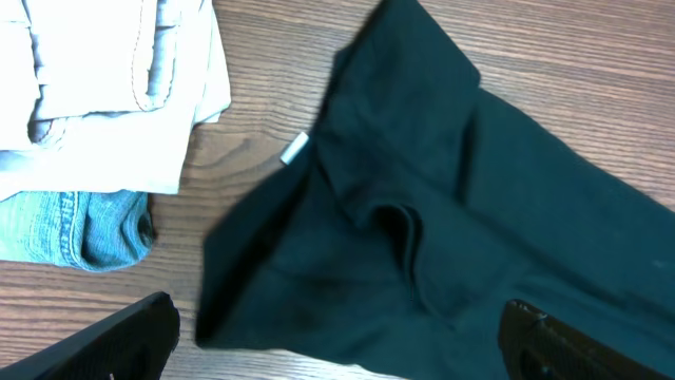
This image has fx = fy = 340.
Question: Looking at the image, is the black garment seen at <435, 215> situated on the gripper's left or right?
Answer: right

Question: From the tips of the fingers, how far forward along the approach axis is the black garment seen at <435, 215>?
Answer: 0.154 m

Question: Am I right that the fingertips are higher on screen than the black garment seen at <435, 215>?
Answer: no

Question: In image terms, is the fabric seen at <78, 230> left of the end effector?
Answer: yes

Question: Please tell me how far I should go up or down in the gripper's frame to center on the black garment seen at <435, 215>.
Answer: down: 0.059 m

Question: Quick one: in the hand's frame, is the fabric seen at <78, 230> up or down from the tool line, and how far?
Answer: down: 0.038 m

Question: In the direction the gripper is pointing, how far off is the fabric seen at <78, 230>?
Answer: 0.100 m

